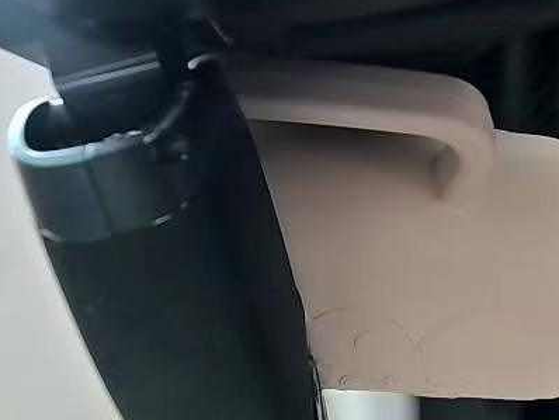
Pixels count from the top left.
Q1. Tell me the distance from the camera to pixel (263, 90).
[a] 0.123 metres
[b] 0.072 metres
A1. [b] 0.072 metres

Q2. What's the distance to pixel (268, 243) from the camera position?
[a] 0.017 metres
[b] 0.034 metres
[c] 0.139 metres
[d] 0.069 metres
A2. [d] 0.069 metres

Q3. Compute the depth of pixel (299, 128) in camera coordinates.
[a] 0.019 metres
[b] 0.089 metres
[c] 0.041 metres
A3. [b] 0.089 metres

Q4. Looking at this photo, is pixel (334, 377) farther from the camera than pixel (231, 336)?
[a] No
[b] Yes
A4. [b] Yes

Q5. Pixel (426, 89) — depth?
[a] 0.237 metres
[b] 0.076 metres
[c] 0.134 metres
A5. [b] 0.076 metres

Q6. how far is pixel (263, 90) from pixel (236, 409) in real life
[a] 0.158 metres
[b] 0.092 metres
[c] 0.053 metres
A6. [c] 0.053 metres

Q7. Work out how far pixel (236, 409) is from the camera's viewpoint.
[a] 0.072 metres
[b] 0.049 metres
A7. [a] 0.072 metres

